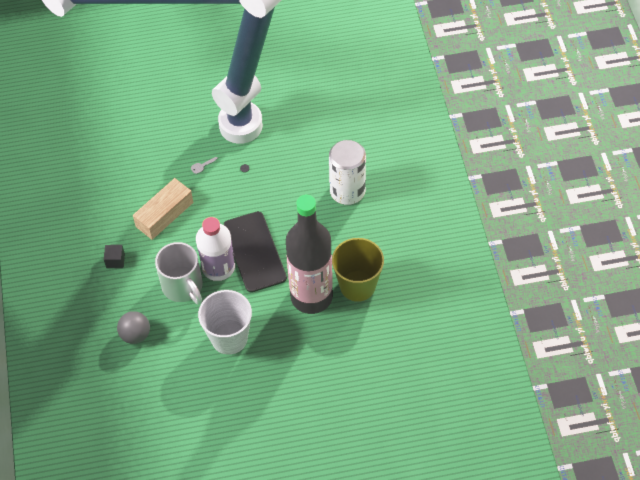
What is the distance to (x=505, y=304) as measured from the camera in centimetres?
227.9

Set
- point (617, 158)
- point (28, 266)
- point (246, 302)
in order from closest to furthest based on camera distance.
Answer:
point (246, 302), point (28, 266), point (617, 158)

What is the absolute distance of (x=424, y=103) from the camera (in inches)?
99.07

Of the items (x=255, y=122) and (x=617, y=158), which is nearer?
(x=255, y=122)

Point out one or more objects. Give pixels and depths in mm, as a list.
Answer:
- can (347, 172): 2302 mm
- mug (179, 272): 2324 mm

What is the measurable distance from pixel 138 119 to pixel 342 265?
53.4cm

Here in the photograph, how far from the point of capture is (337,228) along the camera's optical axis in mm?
2370

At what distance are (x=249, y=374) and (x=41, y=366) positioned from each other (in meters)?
0.36

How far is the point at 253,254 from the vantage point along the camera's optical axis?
2336 millimetres

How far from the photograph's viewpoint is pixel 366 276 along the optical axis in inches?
90.98

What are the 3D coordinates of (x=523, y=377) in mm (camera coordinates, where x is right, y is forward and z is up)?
(348, 2204, -235)

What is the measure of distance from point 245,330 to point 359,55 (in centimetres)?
69.3

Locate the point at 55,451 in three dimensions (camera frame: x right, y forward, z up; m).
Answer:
(-0.441, 2.153, -0.353)

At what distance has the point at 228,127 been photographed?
2.45m

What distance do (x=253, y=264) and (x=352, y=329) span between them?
0.22 meters

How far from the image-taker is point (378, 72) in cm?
255.9

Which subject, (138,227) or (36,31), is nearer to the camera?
(138,227)

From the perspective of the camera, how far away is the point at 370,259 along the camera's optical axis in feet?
7.48
